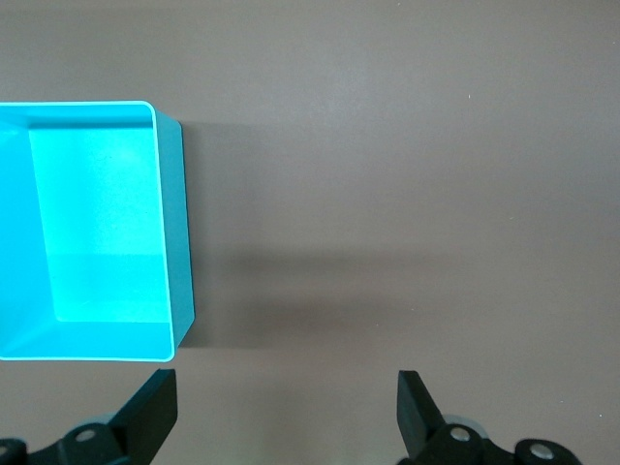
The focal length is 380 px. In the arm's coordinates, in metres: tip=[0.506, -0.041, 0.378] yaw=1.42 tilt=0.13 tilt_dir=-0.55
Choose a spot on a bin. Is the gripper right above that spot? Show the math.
Bin: at (170, 232)
Where the gripper would land: (319, 224)
Offset right in the image ≈ -0.187 m
Offset up in the image ≈ 0.004 m
Image right, in the arm's axes = (cos(yaw), sin(yaw)) = (cos(1.42), sin(1.42)) = (0.150, 0.989)
Image up, in the arm's axes = (-sin(yaw), cos(yaw)) = (-0.989, 0.150)
Move = offset right · image right + offset up · image up = -0.187 · (0.150, 0.989) + 0.004 · (-0.989, 0.150) = (-0.032, -0.184) m
Goal = tip + move = (0.506, -0.041) + (-0.032, -0.184) = (0.474, -0.225) m
Length of the move = √((-0.032)² + (-0.184)²) = 0.187 m
Lined up (within 0.02 m)? 0.187 ≥ 0.02, so no
